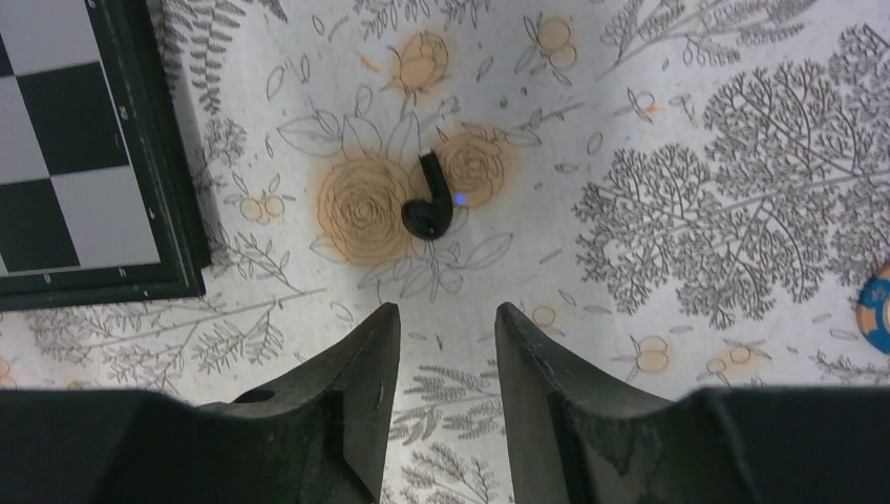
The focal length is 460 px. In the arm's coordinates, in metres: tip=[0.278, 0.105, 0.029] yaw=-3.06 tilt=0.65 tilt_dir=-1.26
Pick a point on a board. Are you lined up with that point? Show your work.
Board: pixel (103, 242)
Where the gripper would land if lowered straight down: (459, 288)
Offset right in the picture: about -0.134 m
Offset up in the picture: about 0.019 m
Picture right, in the arm's axes = (cos(yaw), sin(yaw)) = (cos(-3.06), sin(-3.06)) = (-0.997, -0.082)
Picture up, in the arm's axes = (-sin(yaw), cos(yaw)) = (0.082, -0.997)
Move = offset right * picture right + offset up * picture up = -0.134 * (-0.997, -0.082) + 0.019 * (0.082, -0.997) = (0.135, -0.008) m
New position = tip + move = (0.278, 0.105) + (0.135, -0.008) = (0.413, 0.097) m
Distance to move = sqrt(0.135^2 + (-0.008)^2) = 0.135 m
Lined up (within 0.02 m)? 0.135 >= 0.02, so no
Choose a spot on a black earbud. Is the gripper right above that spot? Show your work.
Black earbud: pixel (427, 215)
Where the gripper would land if lowered straight down: (459, 288)
Offset right in the picture: about -0.012 m
Offset up in the picture: about 0.028 m
Picture right, in the arm's axes = (cos(yaw), sin(yaw)) = (cos(-3.06), sin(-3.06)) = (-0.997, -0.082)
Picture up, in the arm's axes = (-sin(yaw), cos(yaw)) = (0.082, -0.997)
Move = offset right * picture right + offset up * picture up = -0.012 * (-0.997, -0.082) + 0.028 * (0.082, -0.997) = (0.014, -0.027) m
New position = tip + move = (0.278, 0.105) + (0.014, -0.027) = (0.292, 0.078) m
Distance to move = sqrt(0.014^2 + (-0.027)^2) = 0.030 m
Lined up (within 0.02 m)? 0.030 >= 0.02, so no
